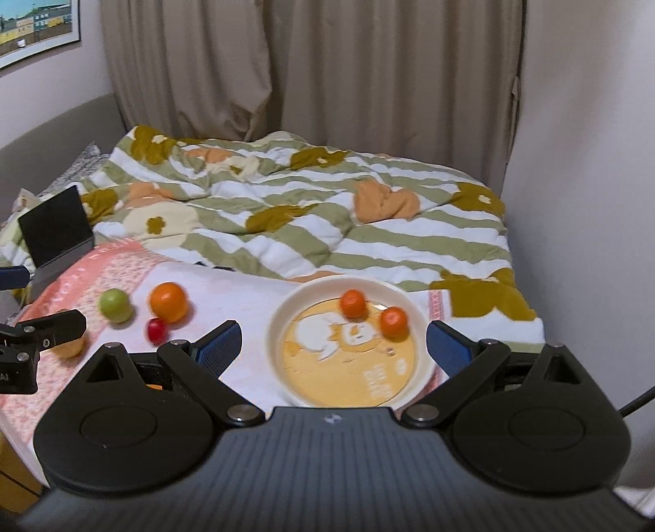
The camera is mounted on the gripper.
[INFO] depth order the spot at (315,362) vs the spot at (570,163) - farther: spot at (570,163)
[INFO] the spot at (411,355) / the spot at (500,328) distance (meters): 0.245
[INFO] measured depth of the spot at (116,116) (meters): 1.365
[INFO] the spot at (251,393) distance from viewpoint (meters): 0.309
